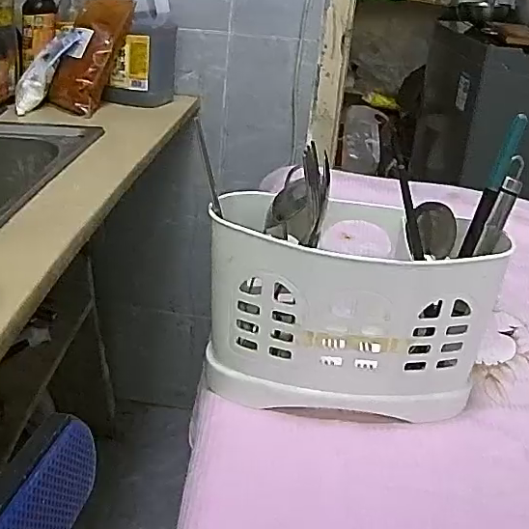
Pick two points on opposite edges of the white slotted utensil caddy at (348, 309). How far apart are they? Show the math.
True size ≈ 17.5 cm
Edge pixels: (212, 294), (488, 325)
Size in pixels = √((488 − 212)² + (325 − 294)²) = 278 px
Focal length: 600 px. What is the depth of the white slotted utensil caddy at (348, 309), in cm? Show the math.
Depth = focal length × true size ÷ size in pixels = 600 × 17.5 ÷ 278 = 37.8 cm
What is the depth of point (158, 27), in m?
0.863
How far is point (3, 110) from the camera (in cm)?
84.0
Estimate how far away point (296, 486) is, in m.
0.331
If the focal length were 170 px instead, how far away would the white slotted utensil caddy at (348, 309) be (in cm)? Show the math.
Depth = focal length × true size ÷ size in pixels = 170 × 17.5 ÷ 278 = 10.7 cm
